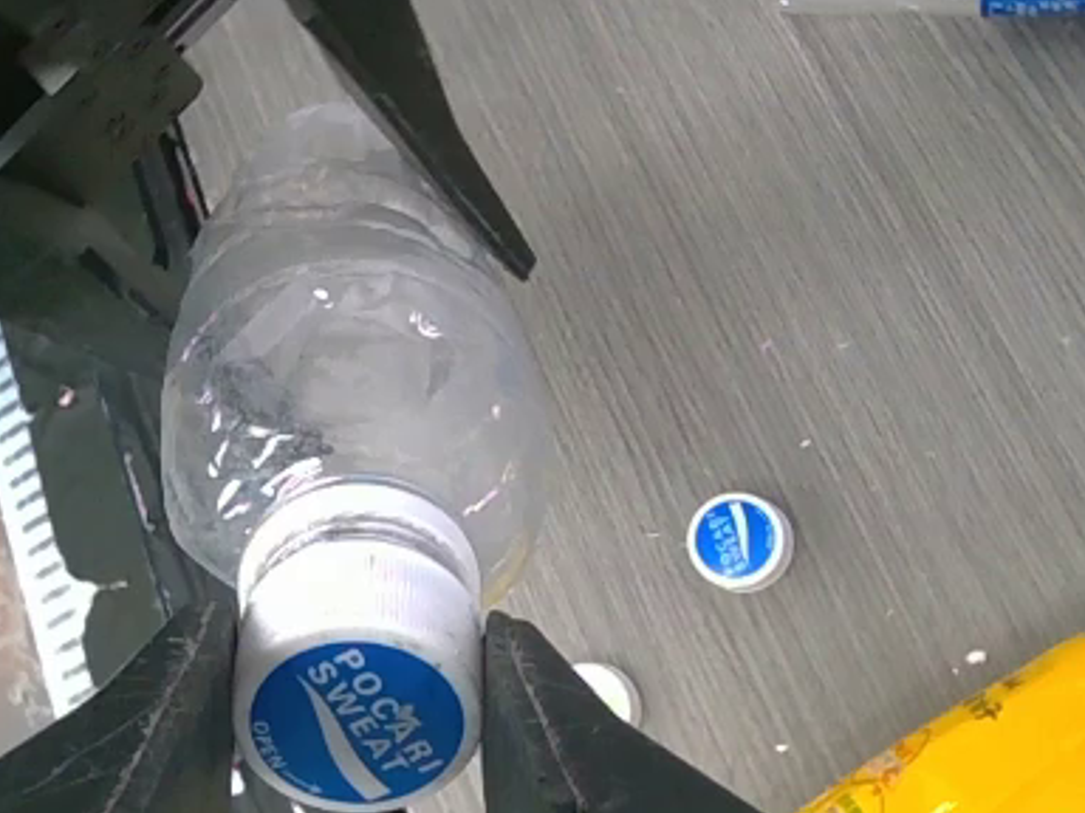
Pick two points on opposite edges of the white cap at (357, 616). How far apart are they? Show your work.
True size ~ 4.1 cm
Endpoints: (357, 484), (357, 811)
Size in the image = 811 - 484 = 327 px
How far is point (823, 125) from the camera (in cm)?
39.4
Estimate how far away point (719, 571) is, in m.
0.376
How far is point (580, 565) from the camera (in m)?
0.412
